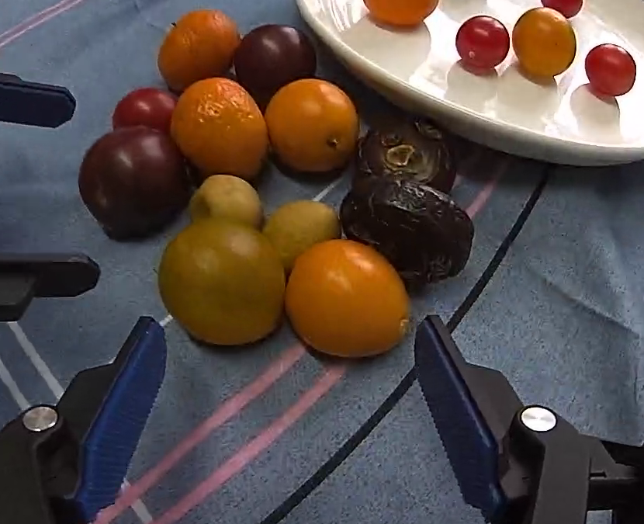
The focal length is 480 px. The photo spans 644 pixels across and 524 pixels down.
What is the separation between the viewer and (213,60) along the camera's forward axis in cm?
20.5

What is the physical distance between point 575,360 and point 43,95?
21.7 centimetres

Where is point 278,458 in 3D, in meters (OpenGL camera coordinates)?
(-0.012, -0.060, -0.135)

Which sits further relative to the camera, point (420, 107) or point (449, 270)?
point (420, 107)

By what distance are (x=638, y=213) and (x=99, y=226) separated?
0.777 ft

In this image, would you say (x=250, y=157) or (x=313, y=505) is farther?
(x=250, y=157)

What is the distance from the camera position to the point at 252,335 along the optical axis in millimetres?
142

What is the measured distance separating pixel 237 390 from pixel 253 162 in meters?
0.083

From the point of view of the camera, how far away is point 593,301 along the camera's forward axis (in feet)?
0.514

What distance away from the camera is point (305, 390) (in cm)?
14.8

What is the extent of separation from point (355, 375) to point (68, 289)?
0.302 ft

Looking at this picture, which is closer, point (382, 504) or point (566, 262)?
point (382, 504)

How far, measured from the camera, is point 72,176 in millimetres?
191

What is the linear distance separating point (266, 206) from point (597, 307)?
134mm

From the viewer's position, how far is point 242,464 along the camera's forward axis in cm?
13.3

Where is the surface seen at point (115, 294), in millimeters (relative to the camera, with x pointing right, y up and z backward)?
(-74, -13, -161)

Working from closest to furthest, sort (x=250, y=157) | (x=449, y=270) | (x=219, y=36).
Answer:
(x=449, y=270), (x=250, y=157), (x=219, y=36)

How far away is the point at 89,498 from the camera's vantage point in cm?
6.4

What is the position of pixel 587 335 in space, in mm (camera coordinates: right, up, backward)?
(96, -29, -153)

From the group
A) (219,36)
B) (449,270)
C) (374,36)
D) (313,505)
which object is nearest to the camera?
(313,505)

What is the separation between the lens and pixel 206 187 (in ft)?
0.528

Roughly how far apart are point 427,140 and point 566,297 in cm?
8.1

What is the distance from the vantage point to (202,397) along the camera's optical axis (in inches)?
5.65
